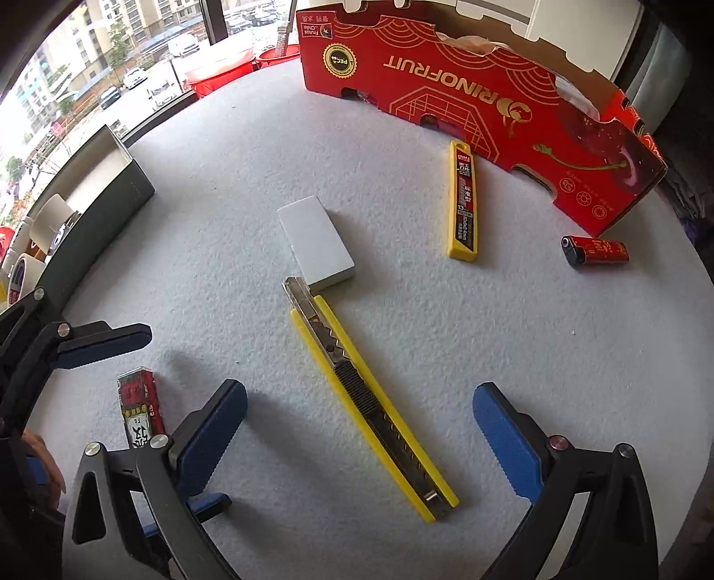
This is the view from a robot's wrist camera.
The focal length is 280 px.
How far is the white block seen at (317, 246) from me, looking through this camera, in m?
0.125 m
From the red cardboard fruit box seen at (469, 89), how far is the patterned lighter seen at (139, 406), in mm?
261 mm
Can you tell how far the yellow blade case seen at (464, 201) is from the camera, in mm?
139 mm
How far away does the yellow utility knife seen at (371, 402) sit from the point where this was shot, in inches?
4.1 in
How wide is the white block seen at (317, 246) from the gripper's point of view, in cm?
2.3 cm
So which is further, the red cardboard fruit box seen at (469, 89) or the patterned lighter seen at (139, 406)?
The red cardboard fruit box
